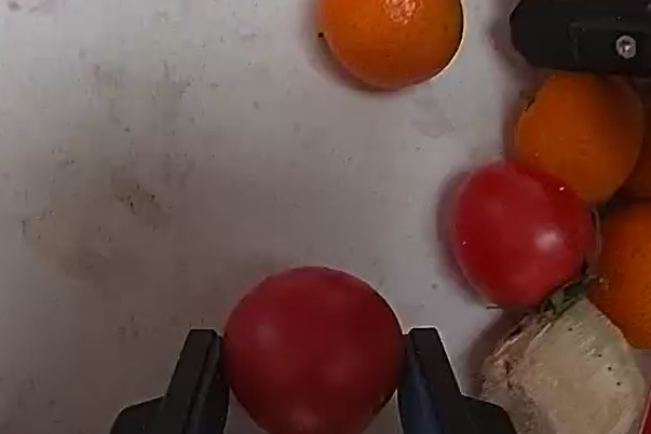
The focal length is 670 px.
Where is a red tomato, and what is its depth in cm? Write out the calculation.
Pixel: (310, 342)
Edge pixels: (241, 297), (380, 409)
Span in pixels = √((380 − 241)² + (409 − 297)²) = 179 px
Physical span ≈ 3.1 cm
Distance from the camera = focal length × physical span ÷ span in pixels = 670 × 3.1 ÷ 179 = 11.6 cm
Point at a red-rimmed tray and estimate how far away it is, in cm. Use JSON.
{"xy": [70, 118], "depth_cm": 13.9}
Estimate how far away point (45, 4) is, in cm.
14.5
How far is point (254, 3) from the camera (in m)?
0.161
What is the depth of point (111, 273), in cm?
13.2
